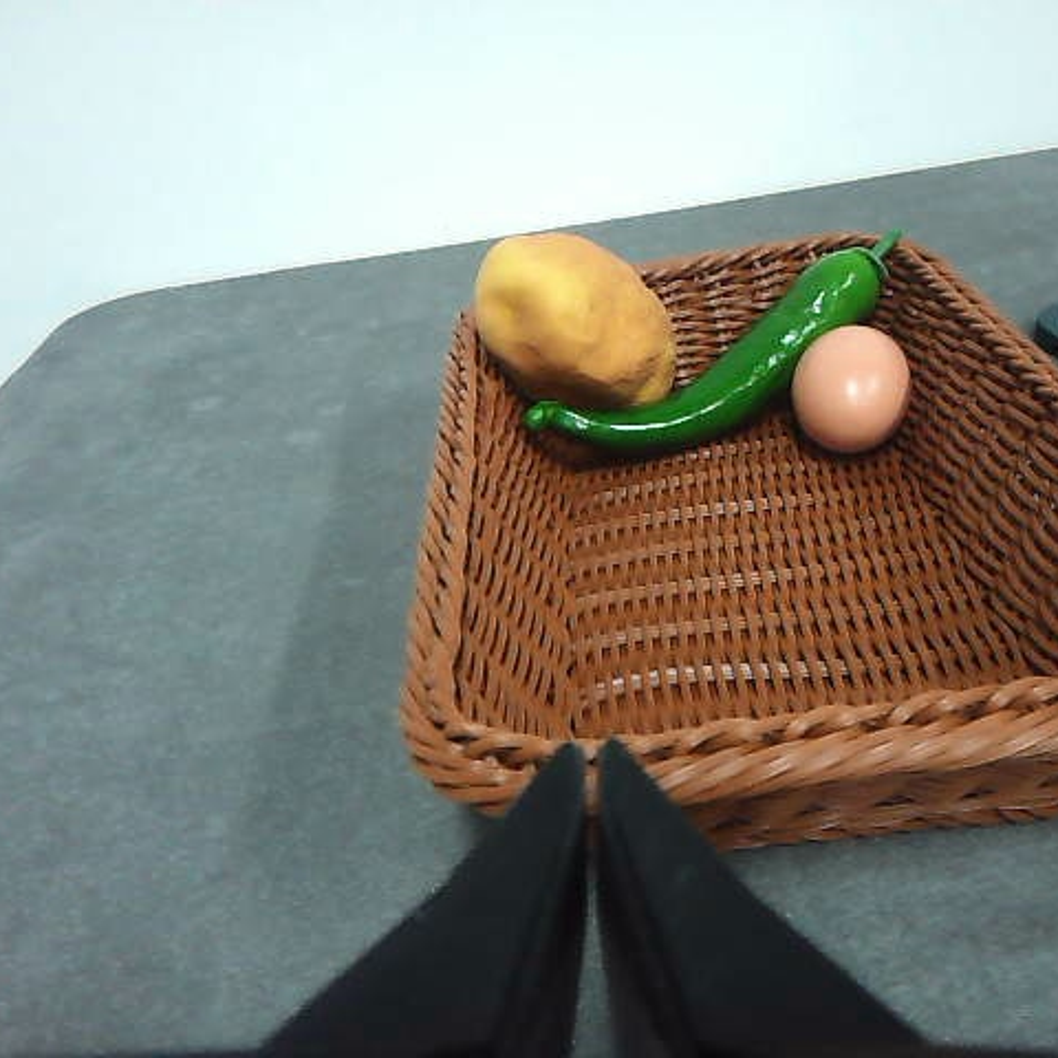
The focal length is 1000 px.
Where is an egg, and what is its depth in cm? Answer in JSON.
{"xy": [849, 384], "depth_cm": 36.1}
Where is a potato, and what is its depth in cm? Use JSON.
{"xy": [576, 318], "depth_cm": 35.7}
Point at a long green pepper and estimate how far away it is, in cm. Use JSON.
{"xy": [719, 389], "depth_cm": 39.2}
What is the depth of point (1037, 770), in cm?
22.5
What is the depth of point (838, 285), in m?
0.40
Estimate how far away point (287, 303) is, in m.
0.64
